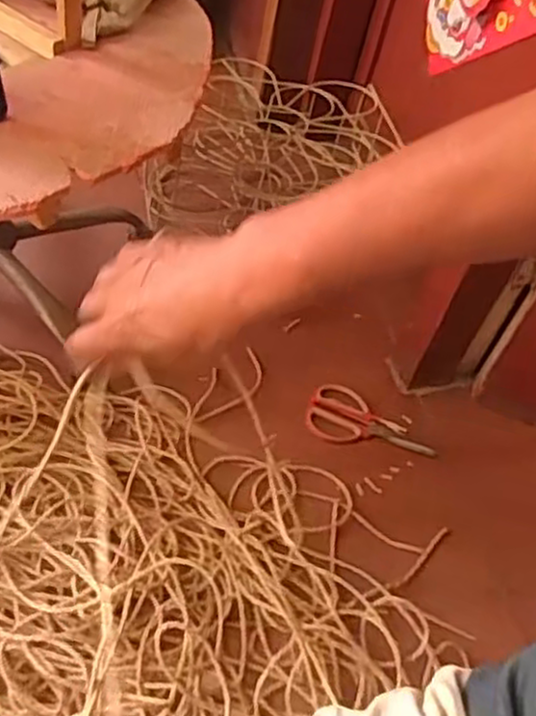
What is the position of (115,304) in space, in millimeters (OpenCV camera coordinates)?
(-101, -36, 479)

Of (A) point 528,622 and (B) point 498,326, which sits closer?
(A) point 528,622

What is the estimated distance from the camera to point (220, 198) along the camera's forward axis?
1223mm

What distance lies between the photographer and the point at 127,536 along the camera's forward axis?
0.823m

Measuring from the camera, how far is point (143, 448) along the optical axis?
2.922 feet

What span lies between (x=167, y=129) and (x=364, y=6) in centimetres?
80.8

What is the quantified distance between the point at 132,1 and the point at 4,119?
24.0 centimetres

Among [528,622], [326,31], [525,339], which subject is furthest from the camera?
[326,31]

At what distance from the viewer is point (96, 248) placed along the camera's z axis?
1156mm

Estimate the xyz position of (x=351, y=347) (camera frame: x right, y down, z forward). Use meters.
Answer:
(0.114, -0.018, 1.082)

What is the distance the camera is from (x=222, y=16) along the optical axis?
61.29 inches

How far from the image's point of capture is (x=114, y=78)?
734 mm

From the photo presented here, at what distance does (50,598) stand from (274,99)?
0.821 meters

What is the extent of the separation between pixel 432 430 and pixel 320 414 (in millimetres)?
149

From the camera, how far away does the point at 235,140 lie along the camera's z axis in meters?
1.191

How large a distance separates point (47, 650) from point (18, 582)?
0.242 ft

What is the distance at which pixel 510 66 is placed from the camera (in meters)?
0.892

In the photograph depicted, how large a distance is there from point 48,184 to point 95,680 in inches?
18.08

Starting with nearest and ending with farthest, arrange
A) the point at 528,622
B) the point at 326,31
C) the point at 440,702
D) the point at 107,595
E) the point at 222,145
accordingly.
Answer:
the point at 440,702 → the point at 107,595 → the point at 528,622 → the point at 222,145 → the point at 326,31

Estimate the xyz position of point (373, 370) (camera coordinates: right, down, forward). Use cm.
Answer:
(14.2, 1.4, 106.7)

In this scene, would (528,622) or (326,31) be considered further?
(326,31)

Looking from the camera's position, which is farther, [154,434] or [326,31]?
[326,31]

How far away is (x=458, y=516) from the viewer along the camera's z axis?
37.93 inches
